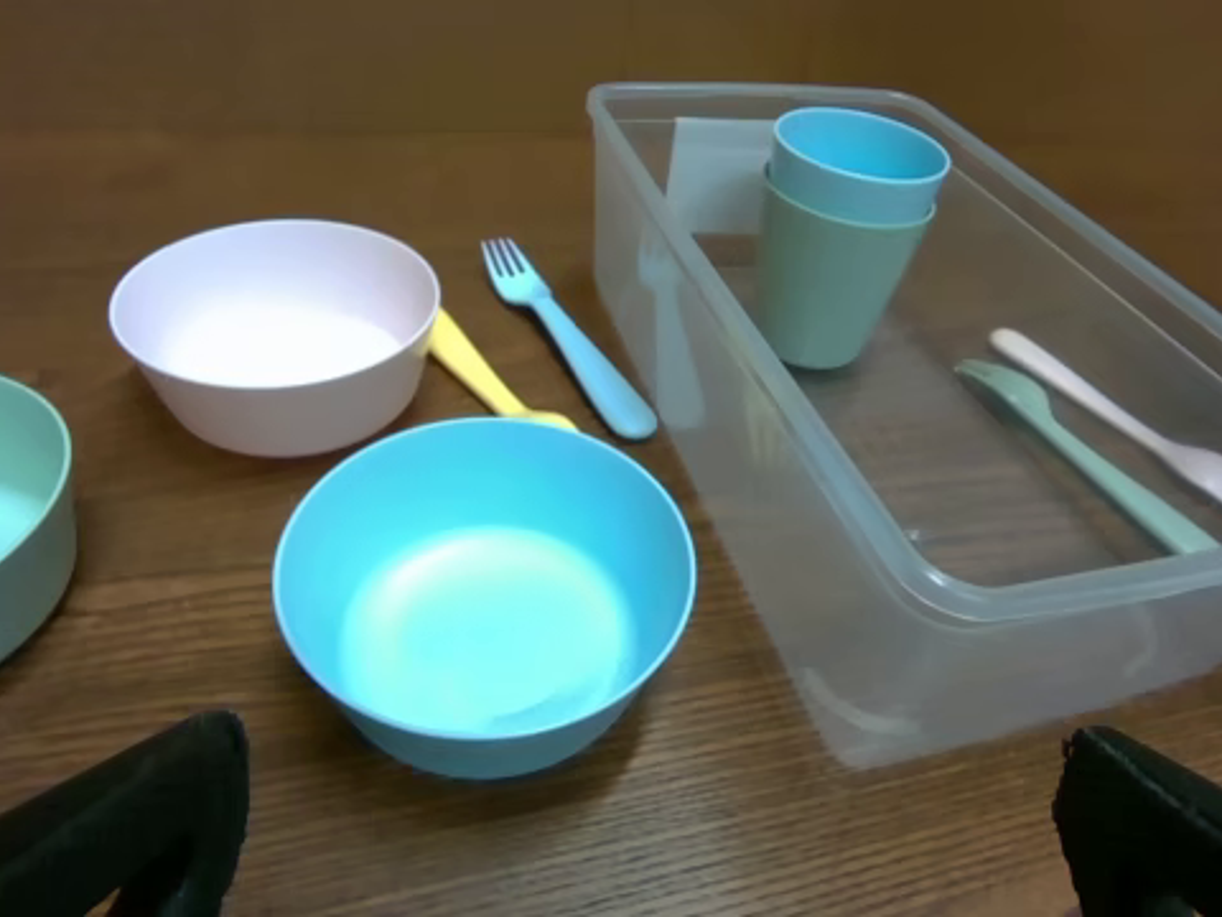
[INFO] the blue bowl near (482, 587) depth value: 0.281 metres
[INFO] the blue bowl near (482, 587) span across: 0.116 metres
